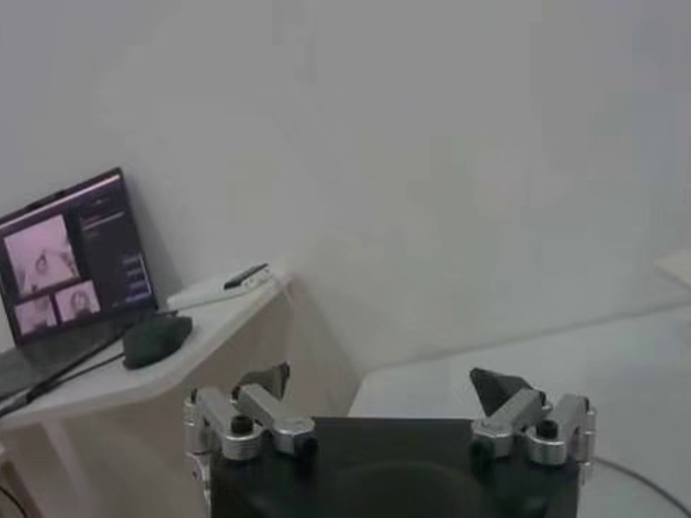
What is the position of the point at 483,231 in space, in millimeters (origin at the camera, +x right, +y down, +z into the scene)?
(200, -40, 666)

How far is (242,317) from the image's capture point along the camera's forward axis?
2.025 feet

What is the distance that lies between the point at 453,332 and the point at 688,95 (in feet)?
1.443

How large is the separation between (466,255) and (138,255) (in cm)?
55.8

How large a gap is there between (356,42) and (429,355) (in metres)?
0.480

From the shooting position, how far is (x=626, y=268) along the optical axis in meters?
0.622

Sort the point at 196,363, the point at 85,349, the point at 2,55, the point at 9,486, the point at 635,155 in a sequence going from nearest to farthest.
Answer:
the point at 196,363
the point at 635,155
the point at 85,349
the point at 2,55
the point at 9,486

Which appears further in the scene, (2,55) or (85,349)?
(2,55)

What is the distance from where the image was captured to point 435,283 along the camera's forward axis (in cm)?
70.6

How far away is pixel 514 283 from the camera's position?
26.41 inches

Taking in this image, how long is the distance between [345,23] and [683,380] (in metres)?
0.608

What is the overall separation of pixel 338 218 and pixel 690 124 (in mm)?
485

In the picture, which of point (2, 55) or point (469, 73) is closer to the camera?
point (469, 73)

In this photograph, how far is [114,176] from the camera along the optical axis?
81.0 centimetres

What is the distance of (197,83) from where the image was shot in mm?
734

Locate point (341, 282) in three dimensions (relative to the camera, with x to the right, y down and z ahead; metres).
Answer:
(-0.006, 0.038, 0.750)

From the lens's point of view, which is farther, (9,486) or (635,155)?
(9,486)

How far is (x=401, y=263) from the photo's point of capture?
0.713m

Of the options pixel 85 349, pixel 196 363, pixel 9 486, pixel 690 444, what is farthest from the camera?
pixel 9 486

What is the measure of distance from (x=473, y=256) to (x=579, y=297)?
0.525ft

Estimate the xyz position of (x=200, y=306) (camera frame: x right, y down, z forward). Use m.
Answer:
(-0.228, 0.074, 0.737)

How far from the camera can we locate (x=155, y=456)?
964mm

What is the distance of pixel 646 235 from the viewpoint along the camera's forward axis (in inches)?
23.85
